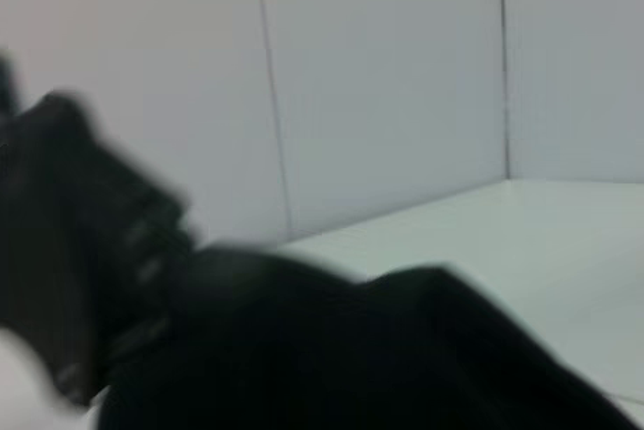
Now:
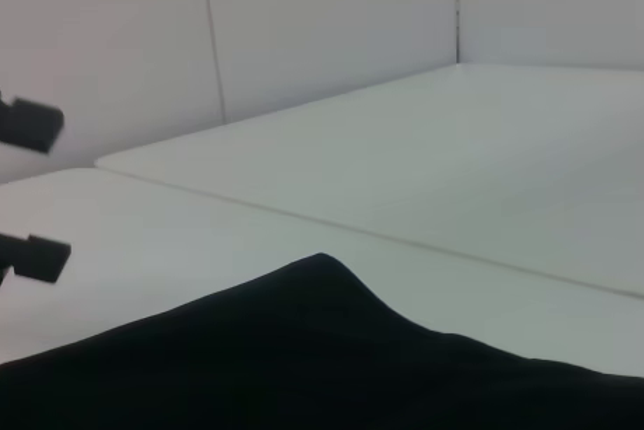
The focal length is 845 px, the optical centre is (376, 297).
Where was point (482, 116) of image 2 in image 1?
[528, 229]
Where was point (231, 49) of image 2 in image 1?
[296, 170]
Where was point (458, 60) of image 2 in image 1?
[508, 176]
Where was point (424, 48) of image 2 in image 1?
[475, 163]
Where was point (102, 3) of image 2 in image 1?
[184, 133]
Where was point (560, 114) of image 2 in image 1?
[603, 226]
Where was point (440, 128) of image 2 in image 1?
[488, 240]
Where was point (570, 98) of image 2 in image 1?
[613, 211]
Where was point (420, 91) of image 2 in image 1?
[471, 204]
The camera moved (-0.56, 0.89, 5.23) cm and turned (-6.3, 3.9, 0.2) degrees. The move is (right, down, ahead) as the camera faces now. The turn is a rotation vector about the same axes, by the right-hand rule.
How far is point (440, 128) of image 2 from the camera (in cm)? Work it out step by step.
In image 1: (488, 240)
Lens distortion: small
Corrected for the turn = (488, 240) rotated by (6.3, -3.9, -0.2) degrees = (431, 146)
Parallax in y = 146 - 128 = 18 px
Pixels from centre = 146 - 297 = -151 px
Depth = (focal length × move down - pixels from centre × move ahead) / parallax = (845 × 0.89 - (-151) × 5.23) / 18 = (752.05 - (-789.73)) / 18 = 1541.78 / 18 = 85.7 cm
